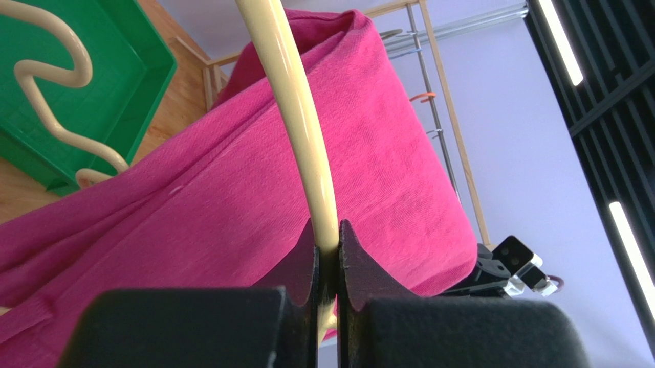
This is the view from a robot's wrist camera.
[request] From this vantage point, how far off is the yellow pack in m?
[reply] Not in frame.
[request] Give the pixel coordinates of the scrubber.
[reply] Scrubber not visible.
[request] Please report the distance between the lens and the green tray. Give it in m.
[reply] Approximately 0.602 m.
